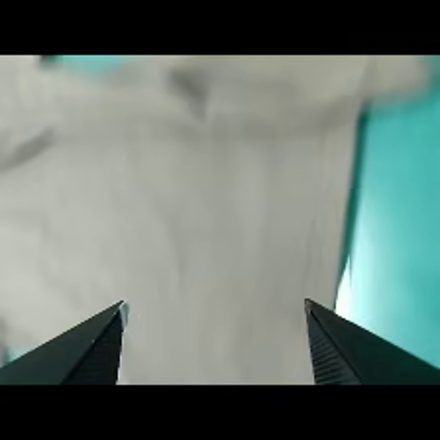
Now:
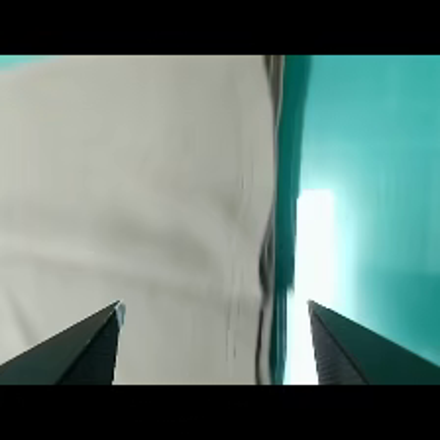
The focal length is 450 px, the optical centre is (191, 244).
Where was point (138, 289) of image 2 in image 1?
[202, 237]
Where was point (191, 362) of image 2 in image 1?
[255, 295]
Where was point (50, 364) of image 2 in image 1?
on the gripper
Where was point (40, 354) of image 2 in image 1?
on the gripper
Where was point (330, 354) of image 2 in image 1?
on the gripper
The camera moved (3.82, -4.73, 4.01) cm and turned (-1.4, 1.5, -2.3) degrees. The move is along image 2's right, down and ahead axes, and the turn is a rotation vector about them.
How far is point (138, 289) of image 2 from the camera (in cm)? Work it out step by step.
Match in image 1: (202, 237)
Lens distortion: small
Corrected for the turn = (202, 237) rotated by (1.4, -1.5, 2.3) degrees = (191, 226)
Parallax in y = 226 - 289 = -63 px
Pixels from centre = 226 - 244 = -18 px
Depth = (focal length × move down - pixels from centre × move ahead) / parallax = (450 × (-4.73) - (-18) × 4.01) / (-63) = (-2128.5 - (-72.18)) / (-63) = -2056.32 / (-63) = 32.6 cm
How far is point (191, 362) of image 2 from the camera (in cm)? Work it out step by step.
Match in image 1: (255, 295)
Lens distortion: small
Corrected for the turn = (255, 295) rotated by (1.4, -1.5, 2.3) degrees = (241, 286)
Parallax in y = 286 - 362 = -76 px
Pixels from centre = 286 - 244 = 42 px
Depth = (focal length × move down - pixels from centre × move ahead) / parallax = (450 × (-4.73) - 42 × 4.01) / (-76) = (-2128.5 - 168.42) / (-76) = -2296.92 / (-76) = 30.2 cm
